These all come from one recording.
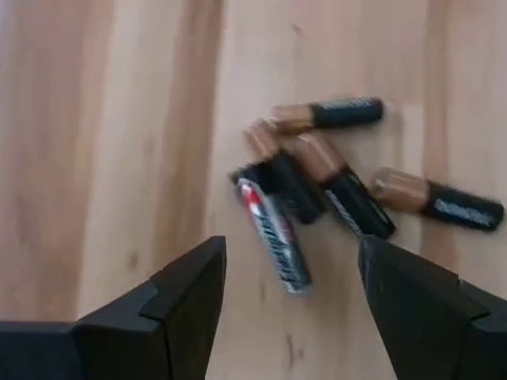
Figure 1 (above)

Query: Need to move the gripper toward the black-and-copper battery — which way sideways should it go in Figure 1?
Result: right
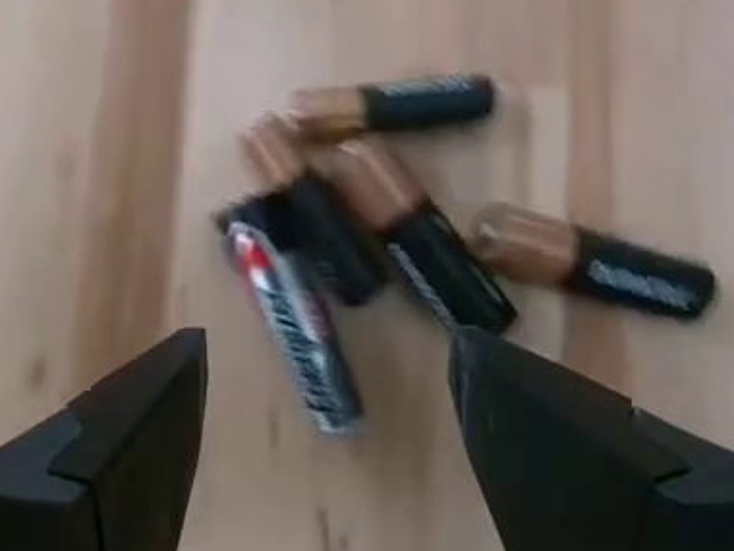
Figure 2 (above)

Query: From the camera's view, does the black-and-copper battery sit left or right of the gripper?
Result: right
